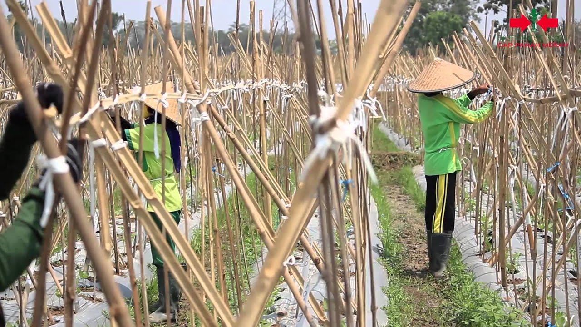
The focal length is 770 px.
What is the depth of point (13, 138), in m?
2.940
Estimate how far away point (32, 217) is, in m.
2.780
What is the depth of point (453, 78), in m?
5.507
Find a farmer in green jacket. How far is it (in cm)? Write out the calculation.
Location: (156, 181)
Opposite edges: (155, 84), (168, 319)
Size in pixels = √((168 - 155)² + (319 - 84)²) = 235 px
Real size ≈ 150.8 cm
Distance = focal length × real size / size in pixels = 770 × 150.8 / 235 = 494.1 cm
